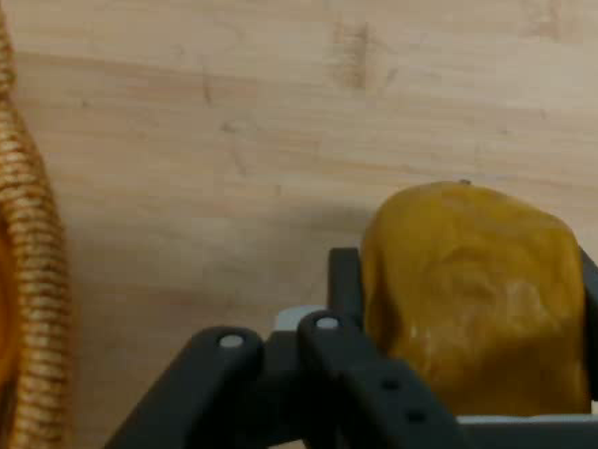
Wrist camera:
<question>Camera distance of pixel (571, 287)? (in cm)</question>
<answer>It's about 15.9 centimetres away.</answer>
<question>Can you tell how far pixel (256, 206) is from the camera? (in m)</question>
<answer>Looks like 0.266 metres.</answer>
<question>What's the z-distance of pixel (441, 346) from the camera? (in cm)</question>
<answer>Looks like 15.1 centimetres.</answer>
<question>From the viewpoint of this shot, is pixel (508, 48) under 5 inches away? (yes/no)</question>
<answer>no</answer>
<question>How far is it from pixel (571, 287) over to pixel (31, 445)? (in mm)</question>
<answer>It's about 126 millimetres.</answer>
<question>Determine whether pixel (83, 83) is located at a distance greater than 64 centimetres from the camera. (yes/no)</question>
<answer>no</answer>
